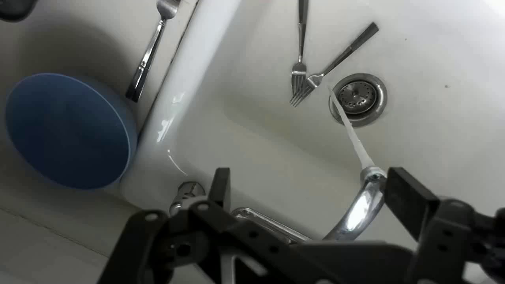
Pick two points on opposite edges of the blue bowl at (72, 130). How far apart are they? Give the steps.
Physical size ≈ 17.1 cm
Edges: (6, 123), (136, 139)
Apparent size = sqrt((136 - 6)^2 + (139 - 123)^2) = 131 px
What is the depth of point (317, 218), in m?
0.553
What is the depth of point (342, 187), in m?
0.641
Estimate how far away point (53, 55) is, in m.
0.405
